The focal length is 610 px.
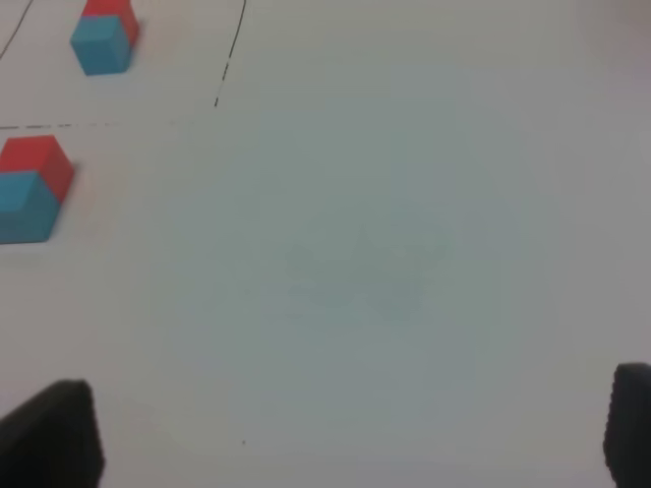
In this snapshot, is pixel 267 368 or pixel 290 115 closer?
pixel 267 368

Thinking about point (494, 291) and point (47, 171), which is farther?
point (47, 171)

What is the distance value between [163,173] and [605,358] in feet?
1.19

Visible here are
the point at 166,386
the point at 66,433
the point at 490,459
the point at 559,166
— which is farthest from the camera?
the point at 559,166

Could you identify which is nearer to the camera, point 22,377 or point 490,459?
point 490,459

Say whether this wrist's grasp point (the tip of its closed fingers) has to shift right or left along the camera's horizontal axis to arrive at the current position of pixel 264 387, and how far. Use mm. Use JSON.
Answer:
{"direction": "left", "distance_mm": 41}

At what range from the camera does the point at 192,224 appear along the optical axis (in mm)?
479

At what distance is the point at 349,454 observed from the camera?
0.35 meters

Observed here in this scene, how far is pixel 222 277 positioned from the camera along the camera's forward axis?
444 millimetres

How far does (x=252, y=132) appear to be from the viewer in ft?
1.77

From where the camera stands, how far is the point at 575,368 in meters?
0.37

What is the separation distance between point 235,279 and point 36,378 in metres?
0.14

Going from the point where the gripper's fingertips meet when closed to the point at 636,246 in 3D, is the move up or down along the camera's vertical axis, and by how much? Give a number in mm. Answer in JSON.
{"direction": "up", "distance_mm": 32}

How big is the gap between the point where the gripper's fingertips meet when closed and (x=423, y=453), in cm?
25.2

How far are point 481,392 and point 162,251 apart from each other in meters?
0.25

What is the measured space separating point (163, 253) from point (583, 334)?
0.978 feet

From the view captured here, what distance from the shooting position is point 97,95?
1.956 feet

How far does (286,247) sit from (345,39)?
0.873ft

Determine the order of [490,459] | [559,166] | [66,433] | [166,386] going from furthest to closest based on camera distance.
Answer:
[559,166]
[166,386]
[490,459]
[66,433]

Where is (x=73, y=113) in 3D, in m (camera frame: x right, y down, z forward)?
(-0.235, -0.127, 0.582)

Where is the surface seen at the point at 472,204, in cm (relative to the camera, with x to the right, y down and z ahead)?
(11.3, -3.3, 46.4)

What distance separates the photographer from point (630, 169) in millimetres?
471

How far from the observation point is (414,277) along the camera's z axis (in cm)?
42.7

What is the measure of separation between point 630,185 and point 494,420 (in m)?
0.22

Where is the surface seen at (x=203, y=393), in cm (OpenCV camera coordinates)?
(-7.5, 9.2, 38.7)

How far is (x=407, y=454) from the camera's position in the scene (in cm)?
35.1

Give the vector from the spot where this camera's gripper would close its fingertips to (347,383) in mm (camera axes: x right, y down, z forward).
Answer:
(10, 54, 263)
